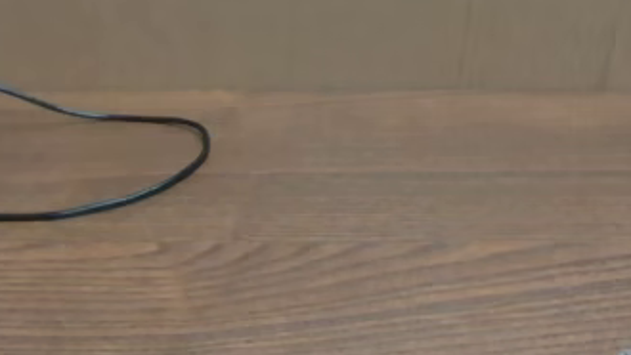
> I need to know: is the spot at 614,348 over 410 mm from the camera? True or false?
False.
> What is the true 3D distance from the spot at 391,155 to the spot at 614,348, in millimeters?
229 mm
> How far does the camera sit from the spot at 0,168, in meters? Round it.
Maybe 0.48 m.
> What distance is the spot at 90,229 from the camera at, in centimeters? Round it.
Looks like 41 cm.
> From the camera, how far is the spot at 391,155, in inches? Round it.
About 20 in from the camera.
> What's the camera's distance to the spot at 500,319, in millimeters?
342 mm from the camera.
